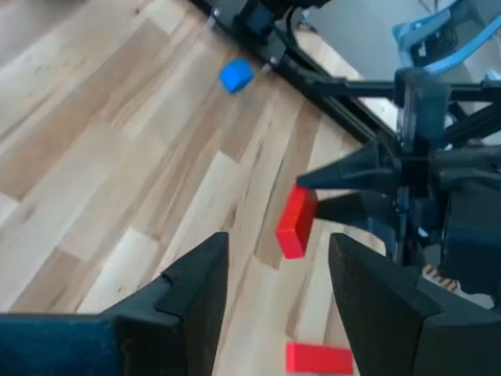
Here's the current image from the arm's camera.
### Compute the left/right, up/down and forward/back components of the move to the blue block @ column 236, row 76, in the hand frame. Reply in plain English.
Getting the fingertips onto the blue block @ column 236, row 76 requires moving 3.6 cm to the left, 4.5 cm up and 39.4 cm forward.

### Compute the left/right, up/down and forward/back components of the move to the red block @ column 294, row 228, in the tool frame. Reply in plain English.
In the end effector's own frame, reaching the red block @ column 294, row 228 takes a move of 1.7 cm to the right, 4.4 cm down and 10.6 cm forward.

